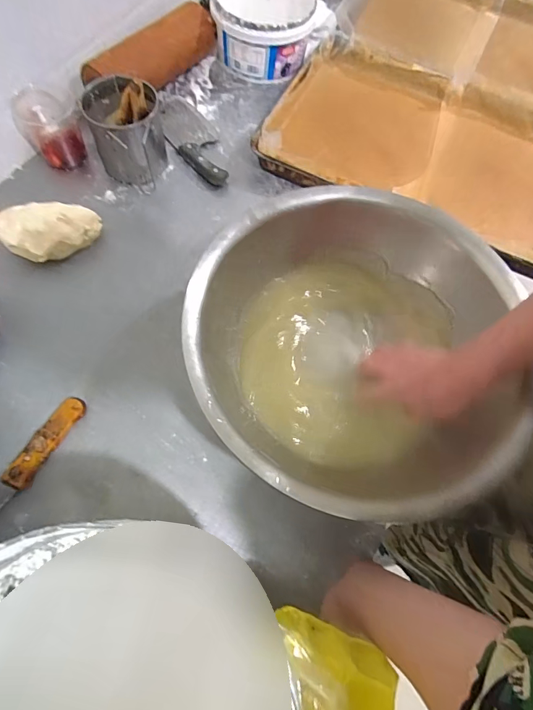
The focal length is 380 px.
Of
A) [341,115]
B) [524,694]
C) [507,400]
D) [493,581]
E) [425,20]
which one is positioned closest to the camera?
[524,694]

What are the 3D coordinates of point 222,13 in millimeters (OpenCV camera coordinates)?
(-82, -647, 716)

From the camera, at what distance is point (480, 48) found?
952 mm

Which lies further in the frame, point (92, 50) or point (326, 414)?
point (92, 50)

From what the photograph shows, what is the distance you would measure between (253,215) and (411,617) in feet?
1.547

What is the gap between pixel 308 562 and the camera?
0.479m

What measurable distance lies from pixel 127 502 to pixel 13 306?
1.122ft

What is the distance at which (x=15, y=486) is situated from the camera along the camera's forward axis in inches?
18.49

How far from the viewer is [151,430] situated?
523 mm

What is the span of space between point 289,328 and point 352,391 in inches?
5.17

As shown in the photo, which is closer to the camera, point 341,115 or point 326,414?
point 326,414

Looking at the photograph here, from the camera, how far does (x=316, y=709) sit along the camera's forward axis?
0.320 meters

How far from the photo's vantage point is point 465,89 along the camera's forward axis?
0.793m

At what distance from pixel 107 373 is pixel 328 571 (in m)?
0.390

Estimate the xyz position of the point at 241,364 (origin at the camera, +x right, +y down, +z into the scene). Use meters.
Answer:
(-0.036, 0.013, 0.547)

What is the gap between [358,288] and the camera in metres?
0.603

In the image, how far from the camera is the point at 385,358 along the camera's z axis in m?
0.518

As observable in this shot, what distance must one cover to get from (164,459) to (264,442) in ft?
0.449

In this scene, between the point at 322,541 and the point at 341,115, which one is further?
the point at 341,115

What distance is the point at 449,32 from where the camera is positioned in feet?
3.199

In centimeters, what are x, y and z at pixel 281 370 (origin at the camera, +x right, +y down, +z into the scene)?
(2.1, 2.3, 56.1)

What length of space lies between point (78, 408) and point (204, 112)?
0.624 metres

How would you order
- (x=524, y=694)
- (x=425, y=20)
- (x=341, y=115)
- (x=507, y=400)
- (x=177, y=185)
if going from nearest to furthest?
(x=524, y=694)
(x=507, y=400)
(x=177, y=185)
(x=341, y=115)
(x=425, y=20)
